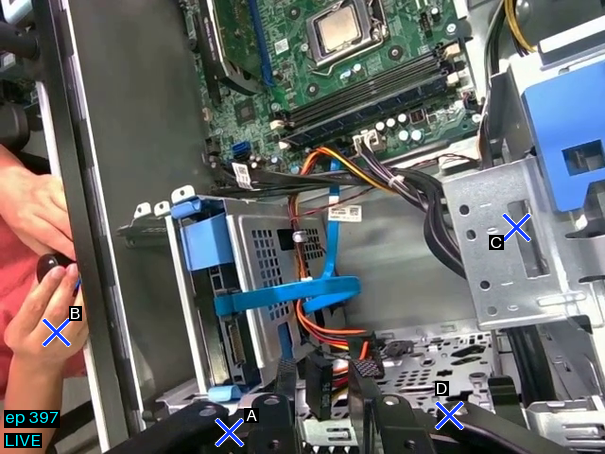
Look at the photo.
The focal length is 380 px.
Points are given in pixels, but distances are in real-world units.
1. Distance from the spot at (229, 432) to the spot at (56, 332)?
442 millimeters
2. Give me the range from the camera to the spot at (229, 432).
104 millimeters
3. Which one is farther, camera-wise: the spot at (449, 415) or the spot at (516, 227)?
the spot at (516, 227)
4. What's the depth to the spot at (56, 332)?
445 millimeters
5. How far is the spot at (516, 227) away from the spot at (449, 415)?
76 millimeters
